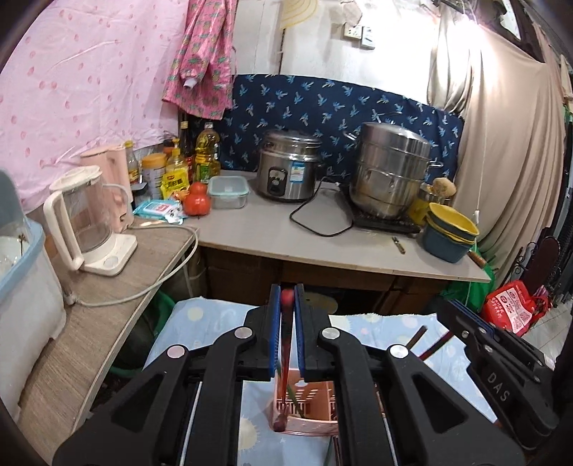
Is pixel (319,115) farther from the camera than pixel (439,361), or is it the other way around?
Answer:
pixel (319,115)
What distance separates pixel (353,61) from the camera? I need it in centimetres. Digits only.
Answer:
83.2
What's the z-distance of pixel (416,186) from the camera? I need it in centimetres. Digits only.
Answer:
68.8
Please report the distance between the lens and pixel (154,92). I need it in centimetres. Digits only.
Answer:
66.4
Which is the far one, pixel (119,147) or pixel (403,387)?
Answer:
pixel (119,147)
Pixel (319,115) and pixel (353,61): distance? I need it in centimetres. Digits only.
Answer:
38.8
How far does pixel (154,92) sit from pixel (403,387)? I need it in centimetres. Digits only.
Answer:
106.6
